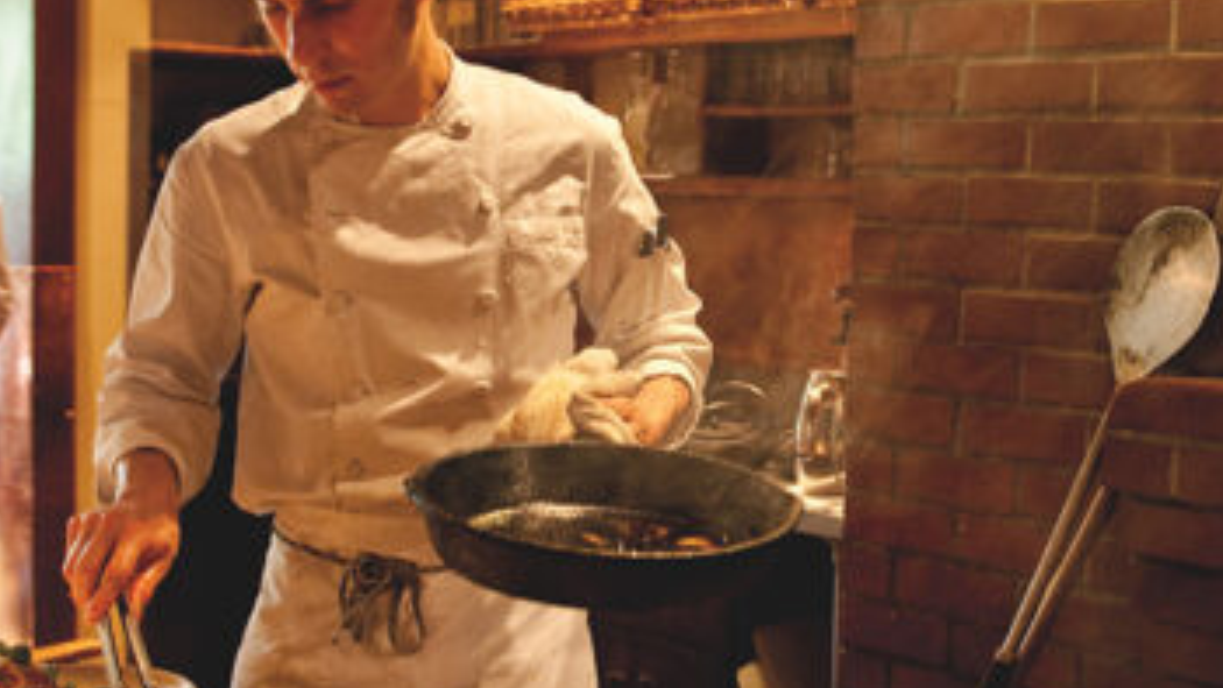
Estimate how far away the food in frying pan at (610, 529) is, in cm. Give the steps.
Endpoints: (471, 520), (722, 540)
True size ≈ 26.0 cm
Size in pixels = sqrt((722 - 471)^2 + (540 - 520)^2) = 252 px
Focal length ≈ 1810 px
Distance = focal length * true size / size in pixels = 1810 * 26.0 / 252 = 186.7 cm
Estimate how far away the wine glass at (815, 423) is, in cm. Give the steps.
Endpoints: (819, 369), (818, 493)
True size ≈ 27.6 cm
Size in pixels = sqrt((819 - 818)^2 + (493 - 369)^2) = 124 px
Distance = focal length * true size / size in pixels = 1810 * 27.6 / 124 = 402.9 cm
